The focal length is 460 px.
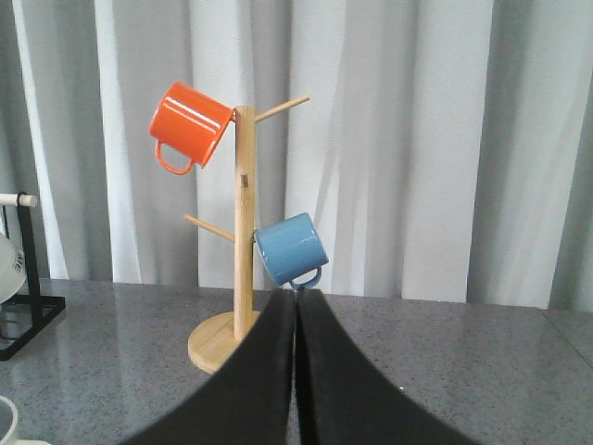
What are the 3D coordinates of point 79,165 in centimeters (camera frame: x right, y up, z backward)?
(-32.1, 6.9, -68.8)

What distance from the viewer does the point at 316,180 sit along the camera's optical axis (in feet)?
2.117

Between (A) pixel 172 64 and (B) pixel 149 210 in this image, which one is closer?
(A) pixel 172 64

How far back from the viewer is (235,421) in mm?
64

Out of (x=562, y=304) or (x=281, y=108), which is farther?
(x=562, y=304)

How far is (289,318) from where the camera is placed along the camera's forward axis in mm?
102

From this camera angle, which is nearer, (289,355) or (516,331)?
(289,355)

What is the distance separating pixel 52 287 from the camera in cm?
69.6

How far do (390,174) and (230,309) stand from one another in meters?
0.300

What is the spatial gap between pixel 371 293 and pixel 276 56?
14.93 inches

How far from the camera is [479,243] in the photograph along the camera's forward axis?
68.3 centimetres

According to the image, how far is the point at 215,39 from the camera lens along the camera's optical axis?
58.9 cm

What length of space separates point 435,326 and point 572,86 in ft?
1.169

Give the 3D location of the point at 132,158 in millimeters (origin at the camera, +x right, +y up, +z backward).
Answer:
(-227, 75, -649)

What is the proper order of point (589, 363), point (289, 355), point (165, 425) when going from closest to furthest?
point (165, 425) < point (289, 355) < point (589, 363)

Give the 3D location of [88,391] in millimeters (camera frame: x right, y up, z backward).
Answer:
(-212, -186, -476)

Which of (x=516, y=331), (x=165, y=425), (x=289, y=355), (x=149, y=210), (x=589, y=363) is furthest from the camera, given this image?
(x=149, y=210)

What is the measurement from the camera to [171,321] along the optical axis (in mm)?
615

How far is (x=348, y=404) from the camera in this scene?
6.7 cm

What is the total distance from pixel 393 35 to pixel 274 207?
292 millimetres

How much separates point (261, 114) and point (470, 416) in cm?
37.6

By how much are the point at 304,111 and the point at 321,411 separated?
0.580 metres

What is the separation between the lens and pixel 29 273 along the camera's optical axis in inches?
22.44
